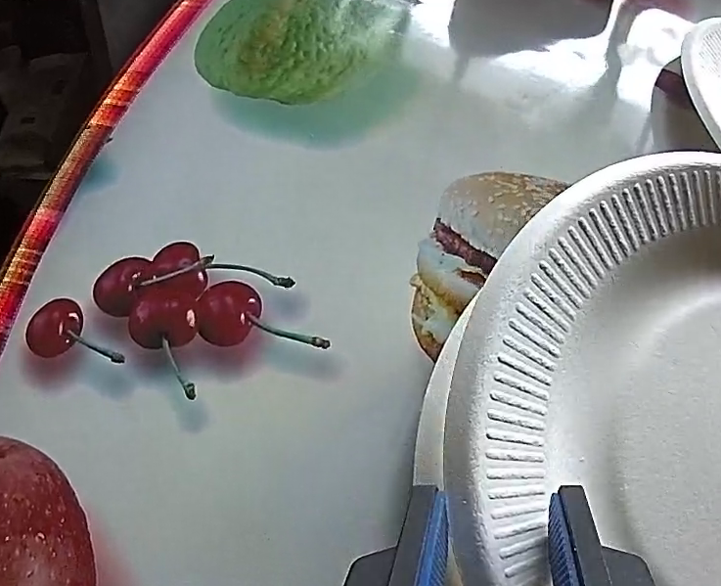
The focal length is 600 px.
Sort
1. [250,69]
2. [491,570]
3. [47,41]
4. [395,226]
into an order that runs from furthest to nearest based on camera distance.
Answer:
1. [47,41]
2. [250,69]
3. [395,226]
4. [491,570]

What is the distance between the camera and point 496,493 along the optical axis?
114 millimetres

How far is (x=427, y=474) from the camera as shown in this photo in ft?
0.419

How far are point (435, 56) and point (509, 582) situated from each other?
0.598 ft

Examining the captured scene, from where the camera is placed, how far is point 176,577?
128 millimetres

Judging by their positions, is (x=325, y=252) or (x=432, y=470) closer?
(x=432, y=470)

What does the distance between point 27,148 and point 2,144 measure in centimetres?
3.6

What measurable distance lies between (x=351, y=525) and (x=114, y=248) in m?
0.102

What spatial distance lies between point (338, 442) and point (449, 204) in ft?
0.262

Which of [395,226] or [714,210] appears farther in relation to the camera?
[395,226]

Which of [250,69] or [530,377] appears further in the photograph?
[250,69]

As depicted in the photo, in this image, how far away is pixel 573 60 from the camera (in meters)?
0.224

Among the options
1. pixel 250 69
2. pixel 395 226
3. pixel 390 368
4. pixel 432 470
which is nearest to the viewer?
pixel 432 470

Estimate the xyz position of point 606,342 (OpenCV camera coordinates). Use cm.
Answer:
(6.1, 1.2, 14.0)

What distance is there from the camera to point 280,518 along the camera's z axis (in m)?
0.136

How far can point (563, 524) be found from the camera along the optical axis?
0.097m

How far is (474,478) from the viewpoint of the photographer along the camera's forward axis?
11.3cm

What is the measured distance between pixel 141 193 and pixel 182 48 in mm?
69

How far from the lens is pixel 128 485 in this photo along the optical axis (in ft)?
0.451

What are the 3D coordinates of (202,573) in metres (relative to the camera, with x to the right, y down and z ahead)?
(-0.040, 0.064, 0.129)

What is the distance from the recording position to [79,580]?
12.6 centimetres

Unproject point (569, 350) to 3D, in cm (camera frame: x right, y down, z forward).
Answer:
(4.9, 1.3, 13.6)

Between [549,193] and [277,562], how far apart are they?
0.138m
